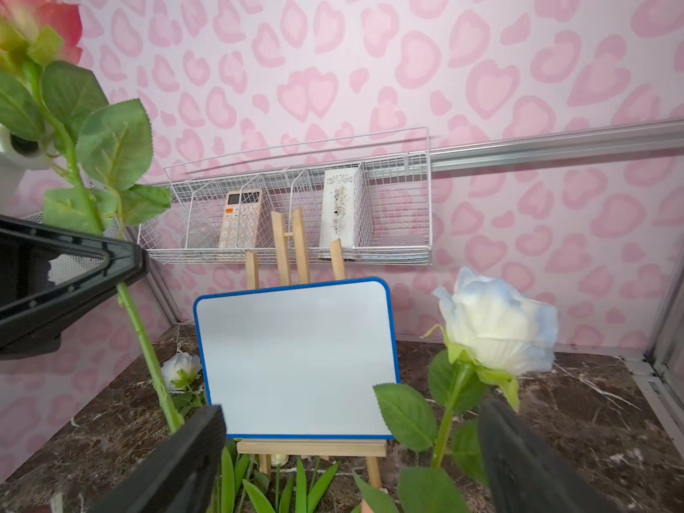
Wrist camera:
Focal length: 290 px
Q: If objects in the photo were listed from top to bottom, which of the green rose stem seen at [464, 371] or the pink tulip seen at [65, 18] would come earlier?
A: the pink tulip
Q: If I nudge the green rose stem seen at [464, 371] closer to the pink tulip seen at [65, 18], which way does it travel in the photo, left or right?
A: left
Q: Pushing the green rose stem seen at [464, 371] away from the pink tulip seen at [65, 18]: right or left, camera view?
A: right
